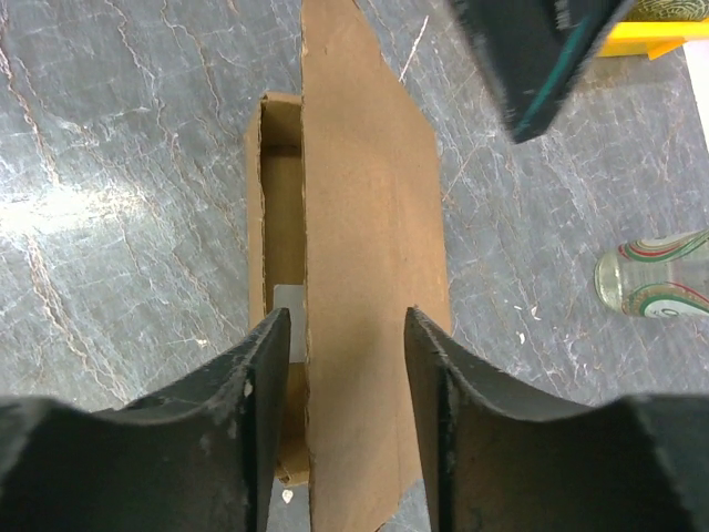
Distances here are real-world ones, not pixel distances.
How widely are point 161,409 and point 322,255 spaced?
0.08 meters

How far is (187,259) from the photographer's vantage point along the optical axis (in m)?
0.23

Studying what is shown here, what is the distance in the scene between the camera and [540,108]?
140 mm

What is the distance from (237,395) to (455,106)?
301mm

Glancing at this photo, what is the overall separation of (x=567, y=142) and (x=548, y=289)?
0.449 feet

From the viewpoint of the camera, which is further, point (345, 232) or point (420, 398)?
point (345, 232)

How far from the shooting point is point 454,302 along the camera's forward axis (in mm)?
307

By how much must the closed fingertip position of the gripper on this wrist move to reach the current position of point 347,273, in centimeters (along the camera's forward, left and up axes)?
(0.5, 0.0, 1.6)

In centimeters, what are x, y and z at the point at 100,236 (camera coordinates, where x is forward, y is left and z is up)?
(21.5, 12.6, 1.5)

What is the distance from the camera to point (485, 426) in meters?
0.07

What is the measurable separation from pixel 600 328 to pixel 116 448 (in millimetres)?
408

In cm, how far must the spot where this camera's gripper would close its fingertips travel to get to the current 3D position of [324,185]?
4.6

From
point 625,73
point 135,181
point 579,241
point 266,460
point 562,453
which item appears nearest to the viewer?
point 562,453

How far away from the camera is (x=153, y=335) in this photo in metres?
0.22

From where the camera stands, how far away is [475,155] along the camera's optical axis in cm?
33.2

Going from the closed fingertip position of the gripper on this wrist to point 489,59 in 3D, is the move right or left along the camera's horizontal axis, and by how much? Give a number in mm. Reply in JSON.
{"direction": "right", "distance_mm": 42}

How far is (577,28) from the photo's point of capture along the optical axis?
4.69 inches

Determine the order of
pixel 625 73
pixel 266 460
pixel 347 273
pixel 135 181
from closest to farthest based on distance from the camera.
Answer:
pixel 266 460 → pixel 347 273 → pixel 135 181 → pixel 625 73

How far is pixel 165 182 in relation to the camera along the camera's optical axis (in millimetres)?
231

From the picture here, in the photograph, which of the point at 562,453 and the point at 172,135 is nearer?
the point at 562,453

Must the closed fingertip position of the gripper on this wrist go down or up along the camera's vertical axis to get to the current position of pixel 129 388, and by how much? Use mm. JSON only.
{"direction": "down", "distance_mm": 42}

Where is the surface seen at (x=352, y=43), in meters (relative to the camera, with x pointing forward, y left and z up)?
(0.173, 0.000, 0.089)

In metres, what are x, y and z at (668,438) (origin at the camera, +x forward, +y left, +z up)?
(0.034, -0.025, -0.014)

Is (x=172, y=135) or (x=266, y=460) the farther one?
(x=172, y=135)

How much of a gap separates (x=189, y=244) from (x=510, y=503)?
208 mm

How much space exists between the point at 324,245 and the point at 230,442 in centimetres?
7.6

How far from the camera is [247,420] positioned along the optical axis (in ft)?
0.31
